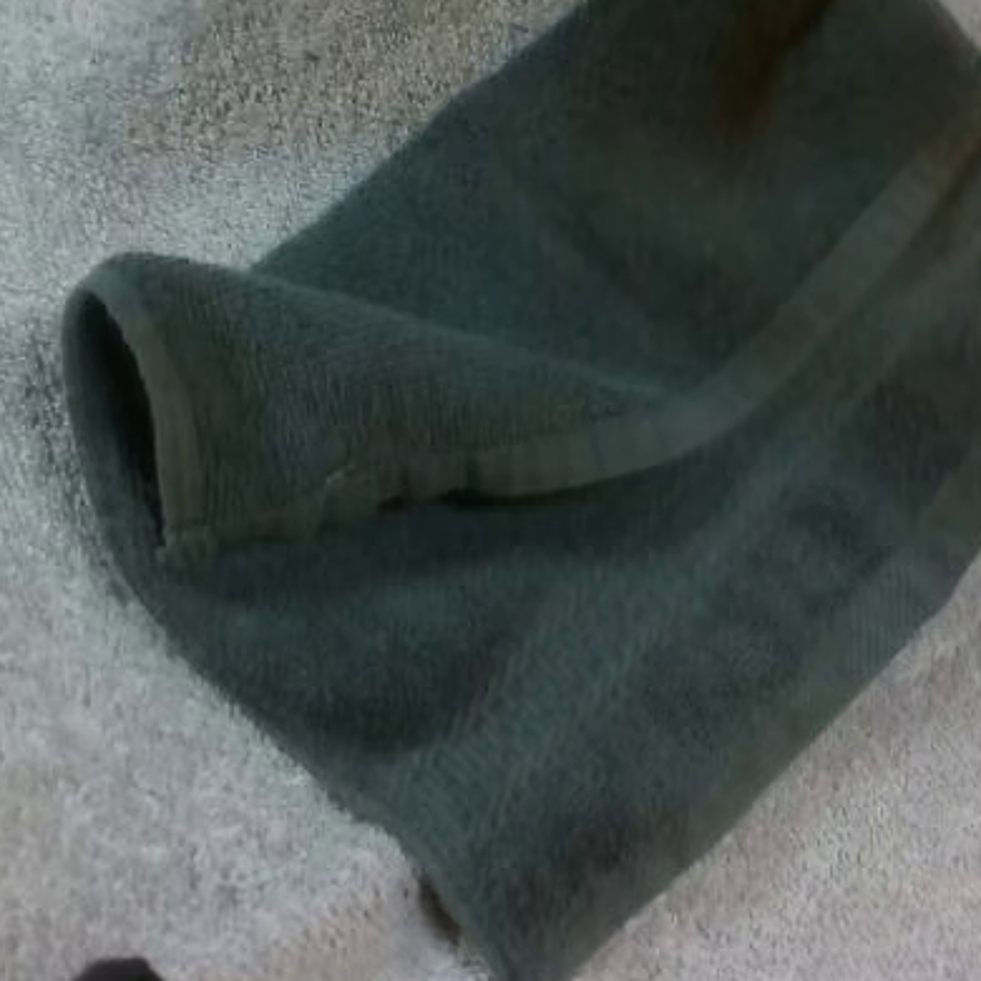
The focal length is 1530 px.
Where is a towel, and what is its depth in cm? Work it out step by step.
Position in the image: (547, 489)
Opposite edges: (400, 151), (880, 671)
Span in the image = √((880 - 400)² + (671 - 151)²) = 708 px
Physical span ≈ 17.6 cm
Depth = focal length · physical span / span in the image = 1530 · 17.6 / 708 = 38.0 cm
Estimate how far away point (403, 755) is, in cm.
33.6
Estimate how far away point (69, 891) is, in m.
0.310
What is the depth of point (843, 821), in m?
0.365
